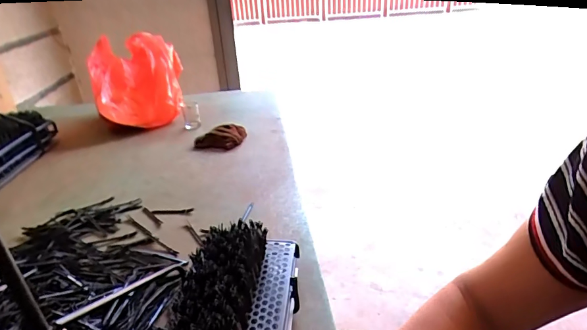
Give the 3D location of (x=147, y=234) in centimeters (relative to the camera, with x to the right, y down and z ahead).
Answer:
(-27.7, 13.1, 72.8)

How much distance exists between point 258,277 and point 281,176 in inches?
15.70

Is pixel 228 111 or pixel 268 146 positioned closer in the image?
pixel 268 146

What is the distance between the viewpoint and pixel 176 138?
106.8 cm

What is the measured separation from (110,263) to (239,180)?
33.5 centimetres

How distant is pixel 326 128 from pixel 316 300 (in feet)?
2.423

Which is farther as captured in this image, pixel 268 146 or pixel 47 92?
pixel 47 92

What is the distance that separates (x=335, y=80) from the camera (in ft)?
2.934

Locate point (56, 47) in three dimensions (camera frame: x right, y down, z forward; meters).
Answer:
(-1.026, -0.509, 1.669)

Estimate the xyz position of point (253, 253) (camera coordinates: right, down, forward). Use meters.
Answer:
(-0.053, 0.117, 0.508)

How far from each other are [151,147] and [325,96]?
0.473m

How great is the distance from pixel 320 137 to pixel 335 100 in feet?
0.917

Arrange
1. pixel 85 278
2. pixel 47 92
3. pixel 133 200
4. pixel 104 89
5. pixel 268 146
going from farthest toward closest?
pixel 47 92
pixel 104 89
pixel 268 146
pixel 133 200
pixel 85 278

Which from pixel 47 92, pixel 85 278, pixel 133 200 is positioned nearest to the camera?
pixel 85 278

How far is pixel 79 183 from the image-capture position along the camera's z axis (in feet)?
2.918

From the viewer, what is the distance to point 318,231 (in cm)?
174.2

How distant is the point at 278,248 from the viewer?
1.899 feet

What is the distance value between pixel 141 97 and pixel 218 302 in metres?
0.877

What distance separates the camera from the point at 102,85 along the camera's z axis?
3.619 ft

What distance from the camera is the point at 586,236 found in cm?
26.4

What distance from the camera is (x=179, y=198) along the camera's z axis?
2.773 ft

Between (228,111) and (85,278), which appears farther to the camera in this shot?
(228,111)

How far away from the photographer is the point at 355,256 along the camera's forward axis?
1462mm
